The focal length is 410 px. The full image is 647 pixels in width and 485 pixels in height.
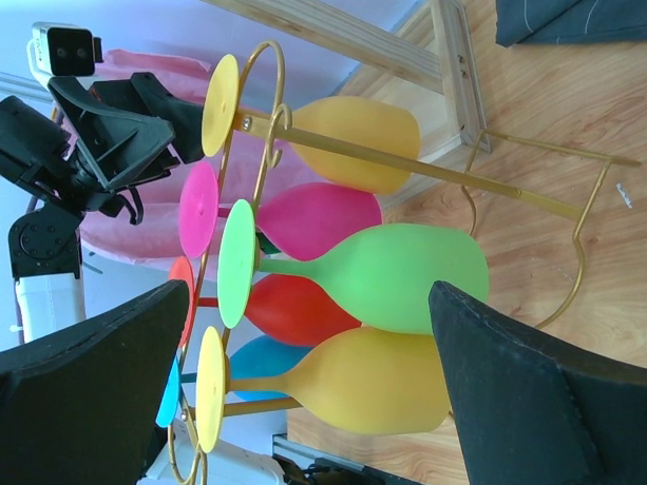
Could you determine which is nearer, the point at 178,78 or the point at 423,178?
the point at 423,178

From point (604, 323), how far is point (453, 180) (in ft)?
0.628

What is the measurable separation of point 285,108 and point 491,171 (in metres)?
0.364

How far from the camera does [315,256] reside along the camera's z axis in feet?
1.160

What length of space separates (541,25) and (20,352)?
0.519 metres

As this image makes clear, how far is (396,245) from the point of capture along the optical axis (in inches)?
10.52

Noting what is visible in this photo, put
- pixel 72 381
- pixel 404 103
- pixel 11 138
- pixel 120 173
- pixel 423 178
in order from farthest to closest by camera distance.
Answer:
1. pixel 404 103
2. pixel 423 178
3. pixel 11 138
4. pixel 120 173
5. pixel 72 381

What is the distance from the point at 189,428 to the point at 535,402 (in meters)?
0.297

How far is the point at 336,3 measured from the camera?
693 mm

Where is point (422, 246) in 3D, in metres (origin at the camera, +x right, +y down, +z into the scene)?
(0.065, 0.002, 0.270)

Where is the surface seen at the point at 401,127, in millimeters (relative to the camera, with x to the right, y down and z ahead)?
(65, -96, 341)

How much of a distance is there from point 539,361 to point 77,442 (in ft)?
0.311

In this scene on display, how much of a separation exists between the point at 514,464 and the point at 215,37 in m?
0.829

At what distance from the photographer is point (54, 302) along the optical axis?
1.356 feet

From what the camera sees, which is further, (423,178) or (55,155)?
(423,178)

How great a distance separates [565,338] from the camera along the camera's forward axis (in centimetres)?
40.0

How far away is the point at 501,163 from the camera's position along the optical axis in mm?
487

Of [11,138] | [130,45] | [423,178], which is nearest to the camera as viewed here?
[11,138]

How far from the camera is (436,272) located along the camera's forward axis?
0.266 meters

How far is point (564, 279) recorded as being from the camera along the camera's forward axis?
40.8 cm

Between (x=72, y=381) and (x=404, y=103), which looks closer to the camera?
(x=72, y=381)

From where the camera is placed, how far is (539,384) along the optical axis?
0.248 ft

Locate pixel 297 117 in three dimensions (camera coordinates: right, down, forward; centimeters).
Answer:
(-2.1, -9.8, 32.2)
